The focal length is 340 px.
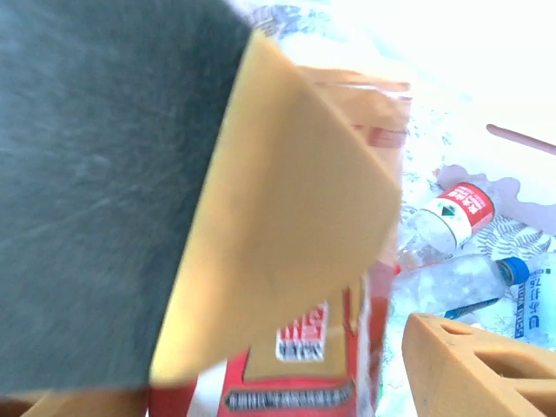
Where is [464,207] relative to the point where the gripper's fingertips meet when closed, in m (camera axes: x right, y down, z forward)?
(0.213, -0.035, 0.298)

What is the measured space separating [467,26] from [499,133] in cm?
23.5

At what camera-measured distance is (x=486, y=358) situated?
0.232 ft

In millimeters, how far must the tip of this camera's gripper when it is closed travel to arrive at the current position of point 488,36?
634

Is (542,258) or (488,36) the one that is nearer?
(542,258)

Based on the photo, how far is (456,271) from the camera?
0.39 metres

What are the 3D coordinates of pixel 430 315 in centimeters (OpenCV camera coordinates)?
(4.0, 2.8, 8.9)

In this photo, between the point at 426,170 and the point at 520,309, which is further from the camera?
the point at 426,170

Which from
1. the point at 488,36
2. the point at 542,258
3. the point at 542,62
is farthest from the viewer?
the point at 488,36

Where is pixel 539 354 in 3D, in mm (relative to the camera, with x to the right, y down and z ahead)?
(53, 30, 69)

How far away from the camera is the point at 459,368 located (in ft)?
0.22

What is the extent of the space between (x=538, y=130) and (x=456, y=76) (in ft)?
0.77

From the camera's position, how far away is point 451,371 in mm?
70

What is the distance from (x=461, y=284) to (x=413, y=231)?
0.08m

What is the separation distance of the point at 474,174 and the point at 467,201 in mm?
53

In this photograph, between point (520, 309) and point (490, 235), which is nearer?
point (520, 309)

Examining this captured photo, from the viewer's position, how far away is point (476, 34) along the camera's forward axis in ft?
1.80

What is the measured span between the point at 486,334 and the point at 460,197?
364 millimetres

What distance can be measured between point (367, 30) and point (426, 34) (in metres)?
0.13

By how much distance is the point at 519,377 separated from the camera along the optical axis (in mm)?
71

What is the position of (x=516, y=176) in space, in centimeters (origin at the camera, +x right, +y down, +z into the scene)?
(28.0, -3.6, 39.9)

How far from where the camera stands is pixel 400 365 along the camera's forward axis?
0.36 metres

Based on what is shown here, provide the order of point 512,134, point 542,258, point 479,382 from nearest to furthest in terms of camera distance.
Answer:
point 479,382, point 542,258, point 512,134

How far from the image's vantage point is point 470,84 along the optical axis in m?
0.60

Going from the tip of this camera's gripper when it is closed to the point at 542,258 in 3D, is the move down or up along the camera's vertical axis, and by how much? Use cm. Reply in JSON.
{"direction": "down", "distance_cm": 2.5}

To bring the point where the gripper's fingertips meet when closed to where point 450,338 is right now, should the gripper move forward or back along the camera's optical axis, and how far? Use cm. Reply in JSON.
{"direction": "back", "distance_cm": 1.8}

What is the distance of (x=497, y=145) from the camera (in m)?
0.42
